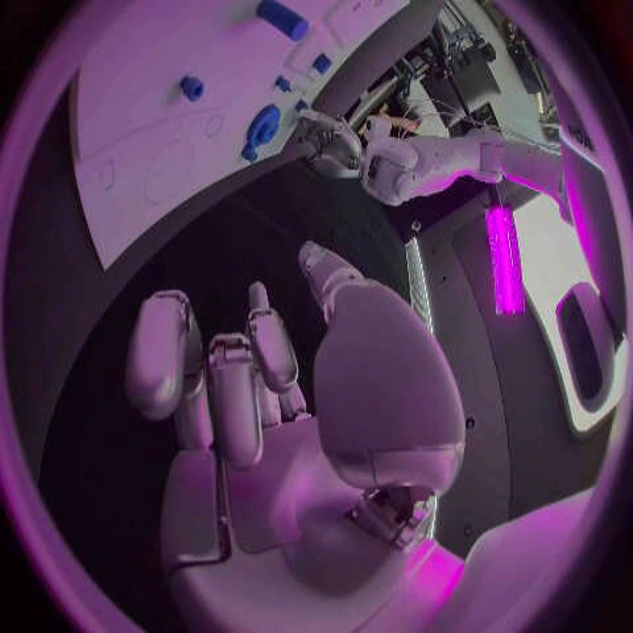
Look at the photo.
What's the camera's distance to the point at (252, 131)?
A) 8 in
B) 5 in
A

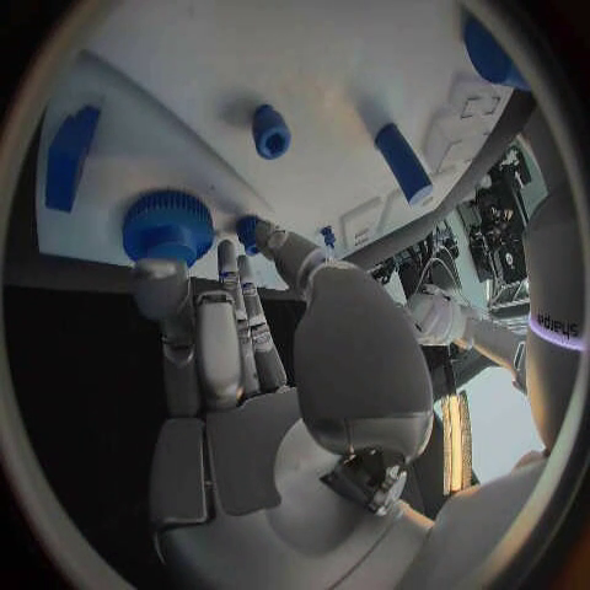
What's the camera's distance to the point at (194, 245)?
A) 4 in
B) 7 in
A

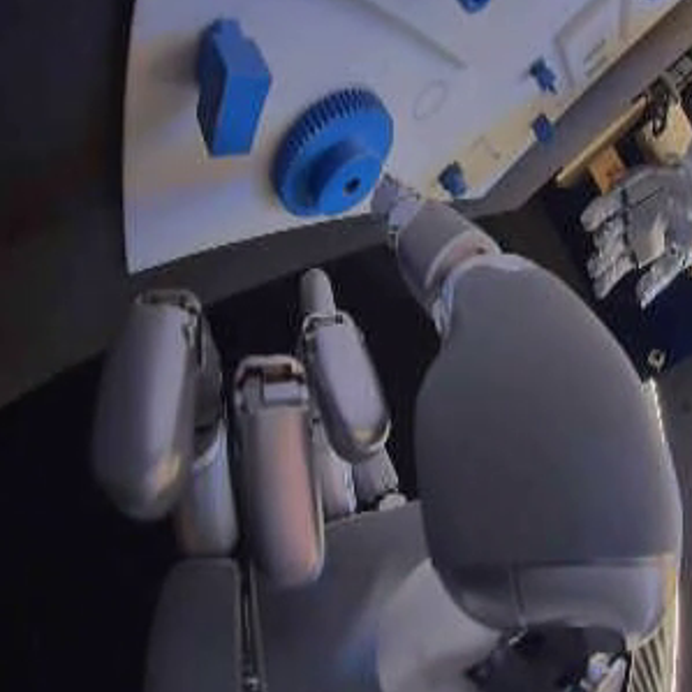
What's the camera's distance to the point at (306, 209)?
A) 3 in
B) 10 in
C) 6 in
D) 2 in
C

